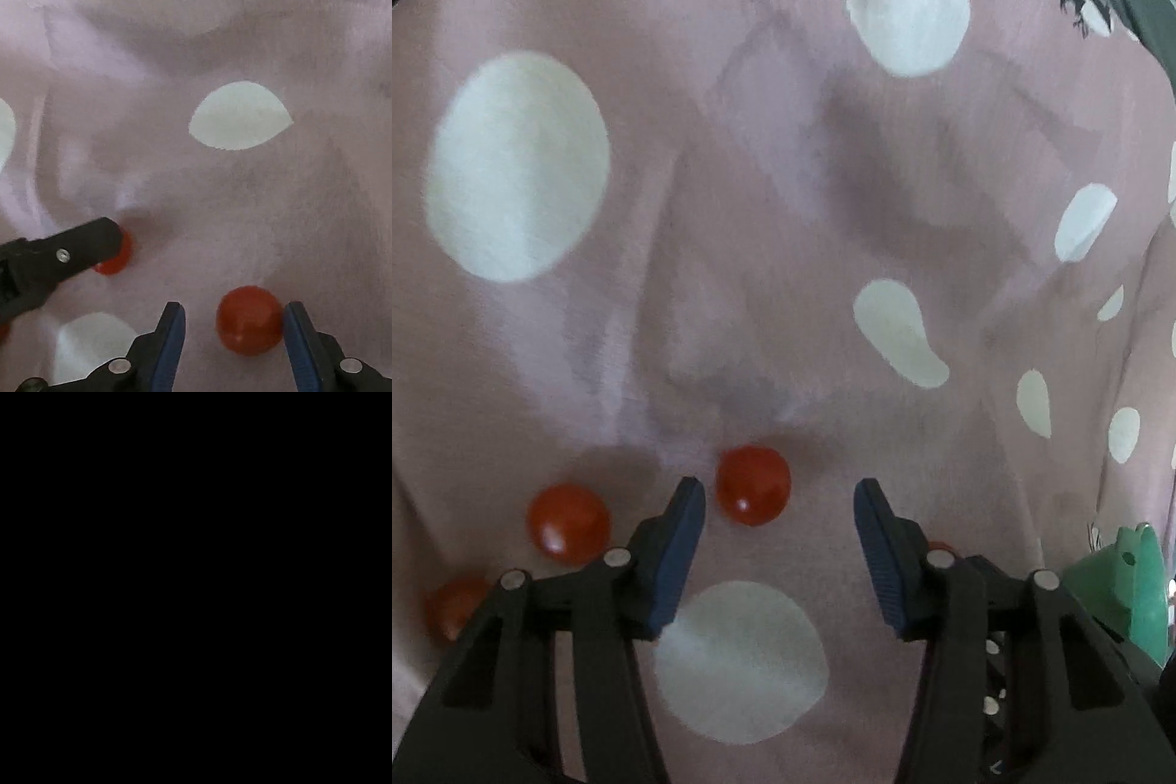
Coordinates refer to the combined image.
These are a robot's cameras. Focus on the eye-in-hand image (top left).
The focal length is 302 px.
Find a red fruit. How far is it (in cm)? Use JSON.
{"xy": [248, 319], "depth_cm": 11.4}
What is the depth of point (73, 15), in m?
0.143
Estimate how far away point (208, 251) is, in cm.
16.2
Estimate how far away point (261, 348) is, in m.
0.116
